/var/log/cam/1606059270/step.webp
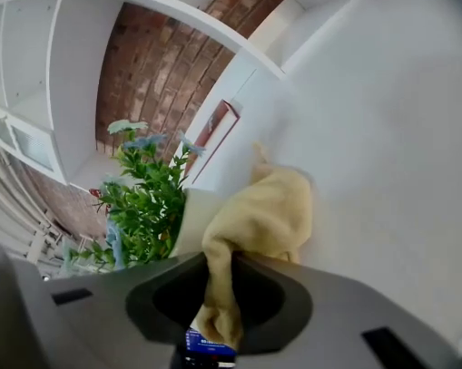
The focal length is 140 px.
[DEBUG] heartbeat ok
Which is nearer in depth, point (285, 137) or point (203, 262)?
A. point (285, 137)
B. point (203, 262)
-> B.
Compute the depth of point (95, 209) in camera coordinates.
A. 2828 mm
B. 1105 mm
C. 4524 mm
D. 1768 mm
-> B.
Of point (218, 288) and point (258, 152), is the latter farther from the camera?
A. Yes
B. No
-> A.
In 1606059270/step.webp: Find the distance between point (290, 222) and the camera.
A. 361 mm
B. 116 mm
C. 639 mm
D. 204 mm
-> B.
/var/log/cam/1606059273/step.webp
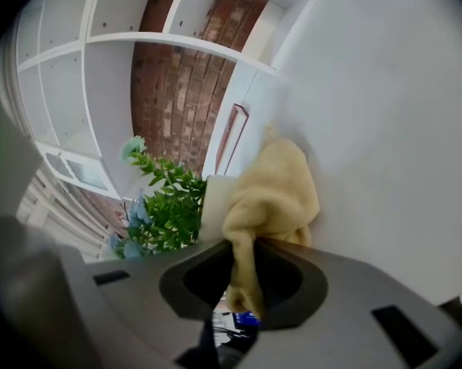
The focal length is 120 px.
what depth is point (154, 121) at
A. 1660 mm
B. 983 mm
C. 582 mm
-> C.
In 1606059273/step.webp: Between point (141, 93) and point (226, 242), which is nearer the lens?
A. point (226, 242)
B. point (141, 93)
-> A.
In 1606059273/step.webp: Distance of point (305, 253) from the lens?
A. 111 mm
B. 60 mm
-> B.
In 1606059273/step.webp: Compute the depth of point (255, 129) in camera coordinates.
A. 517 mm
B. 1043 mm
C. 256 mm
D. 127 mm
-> C.
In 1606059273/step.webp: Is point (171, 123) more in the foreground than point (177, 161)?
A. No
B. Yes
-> B.
